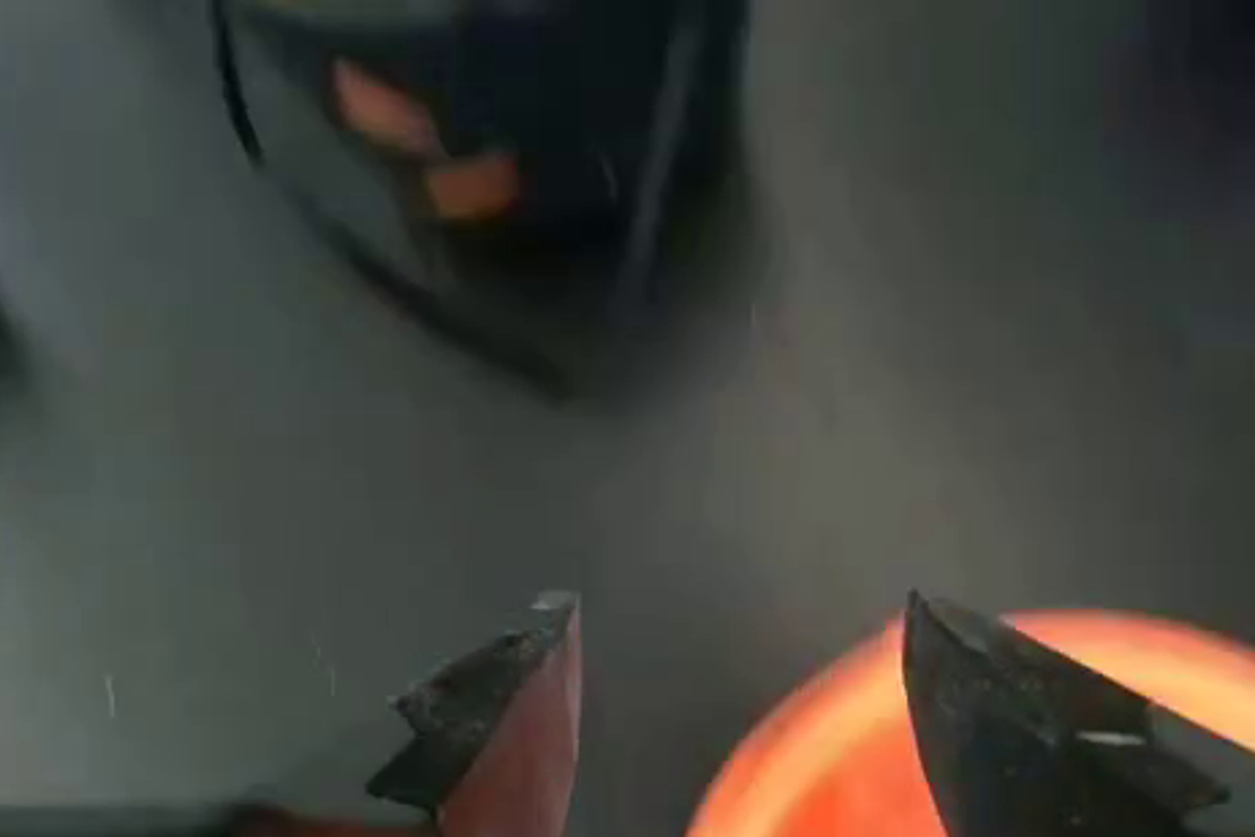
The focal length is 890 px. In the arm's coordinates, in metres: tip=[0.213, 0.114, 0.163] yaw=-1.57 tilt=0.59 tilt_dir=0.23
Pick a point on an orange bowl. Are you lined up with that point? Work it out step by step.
Orange bowl: pixel (889, 813)
Going straight down, the gripper lands at: (779, 660)
Offset right in the image ≈ 0.031 m
Offset up in the image ≈ -0.044 m
Image right, in the arm's axes = (cos(yaw), sin(yaw)) = (cos(-1.57), sin(-1.57)) = (0.001, -1.000)
Image up, in the arm's axes = (-sin(yaw), cos(yaw)) = (1.000, 0.001)
Move = offset right × image right + offset up × image up = 0.031 × (0.001, -1.000) + (-0.044) × (1.000, 0.001) = (-0.044, -0.031) m
Goal = tip + move = (0.213, 0.114) + (-0.044, -0.031) = (0.169, 0.083) m
Length of the move = √((-0.044)² + (-0.031)²) = 0.054 m
Lined up (within 0.02 m)? 0.054 ≥ 0.02, so no
